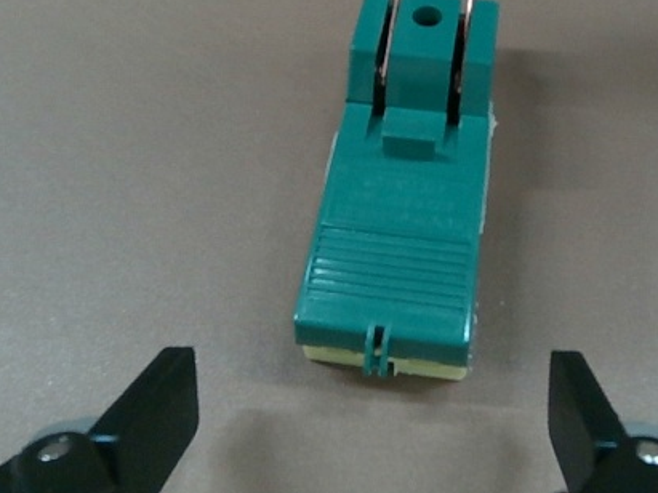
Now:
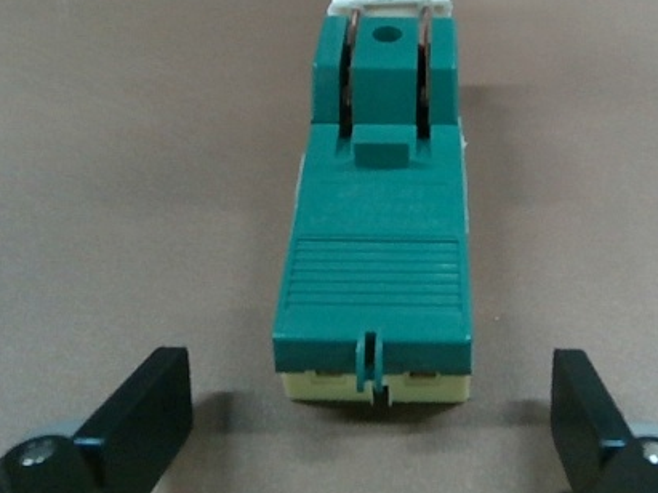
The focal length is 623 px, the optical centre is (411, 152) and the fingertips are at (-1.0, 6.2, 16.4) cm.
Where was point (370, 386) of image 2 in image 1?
[376, 369]
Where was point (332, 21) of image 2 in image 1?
out of view
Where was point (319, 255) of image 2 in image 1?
[340, 244]
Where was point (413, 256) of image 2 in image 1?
[426, 255]
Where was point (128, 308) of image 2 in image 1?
[170, 257]
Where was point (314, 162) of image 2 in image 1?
[345, 144]
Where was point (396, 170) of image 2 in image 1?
[421, 162]
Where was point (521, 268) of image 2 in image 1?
[533, 255]
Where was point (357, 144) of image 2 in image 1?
[386, 136]
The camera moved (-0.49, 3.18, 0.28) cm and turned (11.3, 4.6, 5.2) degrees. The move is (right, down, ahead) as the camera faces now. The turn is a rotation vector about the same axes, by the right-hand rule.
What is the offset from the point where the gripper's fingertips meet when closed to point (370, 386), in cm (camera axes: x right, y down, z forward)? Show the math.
In image 1: (376, 369)
Lens distortion: small
With the camera's turn undone = (376, 369) rotated by (-11.3, -4.6, -5.2) degrees = (347, 526)
Shift in y = 526 - 386 = 140 px
Pixels from centre = 526 - 152 = 374 px
Depth = (focal length · move down - pixels from centre · move ahead) / shift = (623 · 3.18 - 374 · 0.28) / 140 = (1981.14 - 104.72) / 140 = 1876.42 / 140 = 13.4 cm
Right of the camera = (x - centre x) · depth / focal length = (370 - 411) · 13.4 / 623 = -0.9 cm
Down from the camera = (y - centre y) · depth / focal length = (386 - 152) · 13.4 / 623 = 5.0 cm
From the fingertips = (right, down, depth) - fingertips = (-0.9, 5.0, 13.4) - (-1.0, 6.2, 16.4) = (0.1, -1.2, -3.0) cm
Between the fingers? maybe
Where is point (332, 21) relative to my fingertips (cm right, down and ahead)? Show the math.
In image 1: out of view, so can't triangulate
Estimated depth ≈ 19.1 cm
Right of the camera = (x - centre x) · depth / focal length = (332 - 411) · 19.1 / 623 = -2.4 cm
Down from the camera = (y - centre y) · depth / focal length = (21 - 152) · 19.1 / 623 = -4.0 cm
From the fingertips = (right, down, depth) - fingertips = (-2.4, -4.0, 19.1) - (-1.0, 6.2, 16.4) = (-1.4, -10.2, 2.7) cm
Between the fingers? no
